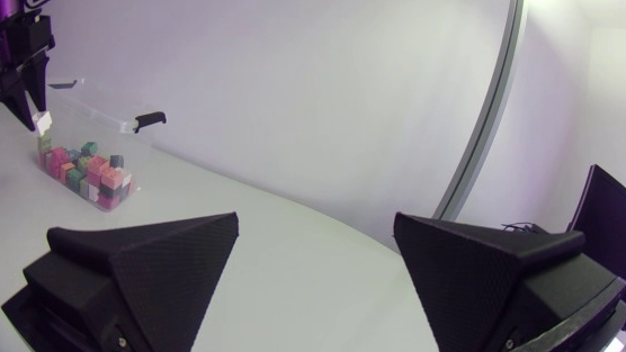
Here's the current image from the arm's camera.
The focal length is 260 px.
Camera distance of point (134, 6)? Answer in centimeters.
roughly 53.9 cm
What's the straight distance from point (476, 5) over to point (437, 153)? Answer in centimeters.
roughly 64.9 cm
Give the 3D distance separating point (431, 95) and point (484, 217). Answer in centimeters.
roughly 67.3 cm
